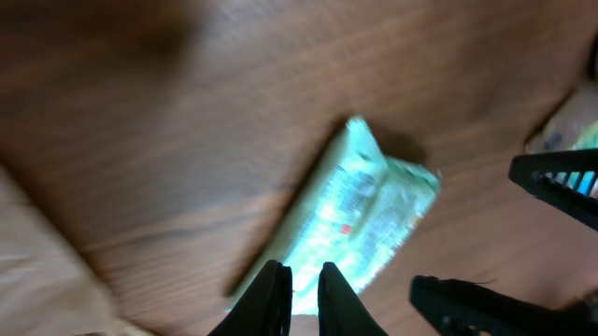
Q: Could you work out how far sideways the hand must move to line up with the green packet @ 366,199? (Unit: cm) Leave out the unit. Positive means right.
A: 3.3
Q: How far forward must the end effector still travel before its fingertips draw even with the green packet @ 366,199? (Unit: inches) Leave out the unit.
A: 2.2
